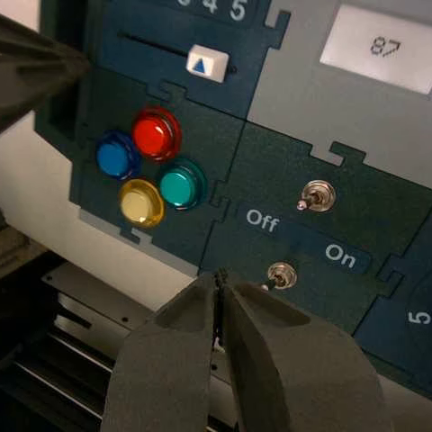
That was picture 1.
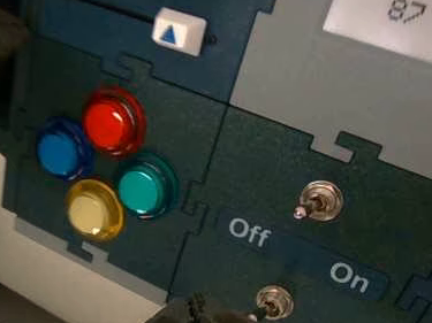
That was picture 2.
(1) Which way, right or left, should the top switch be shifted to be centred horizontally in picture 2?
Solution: left
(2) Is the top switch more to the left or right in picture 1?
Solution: right
